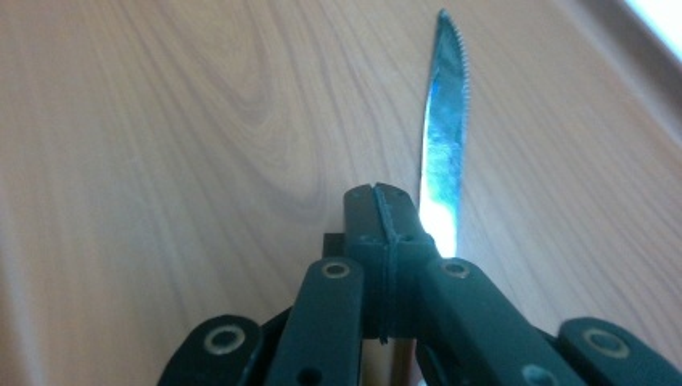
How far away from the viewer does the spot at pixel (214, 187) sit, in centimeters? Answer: 13.6 cm
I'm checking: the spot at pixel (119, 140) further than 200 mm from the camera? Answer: no
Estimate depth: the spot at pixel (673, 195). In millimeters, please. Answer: 124 mm
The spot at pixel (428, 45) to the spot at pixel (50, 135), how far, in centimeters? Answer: 16.3 cm
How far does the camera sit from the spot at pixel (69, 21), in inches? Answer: 6.3 in
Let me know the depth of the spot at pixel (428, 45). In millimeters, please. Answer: 144 mm
